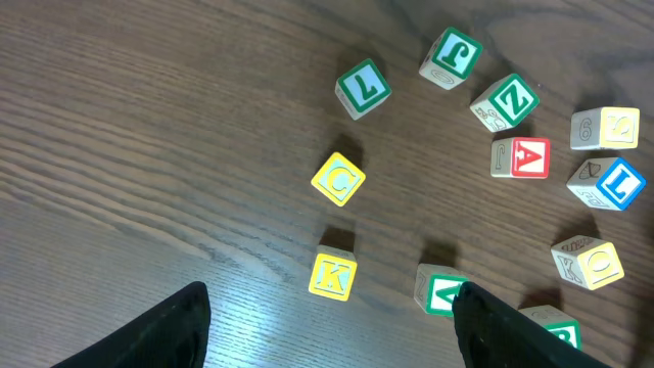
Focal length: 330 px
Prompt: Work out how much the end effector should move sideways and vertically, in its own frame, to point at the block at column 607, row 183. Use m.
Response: 0.211 m to the right, 0.037 m down

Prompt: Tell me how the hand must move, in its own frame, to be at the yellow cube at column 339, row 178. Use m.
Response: 0.008 m to the right, 0.030 m down, 0.148 m forward

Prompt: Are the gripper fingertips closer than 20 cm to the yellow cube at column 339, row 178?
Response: yep

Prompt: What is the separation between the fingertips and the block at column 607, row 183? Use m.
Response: 0.264 m

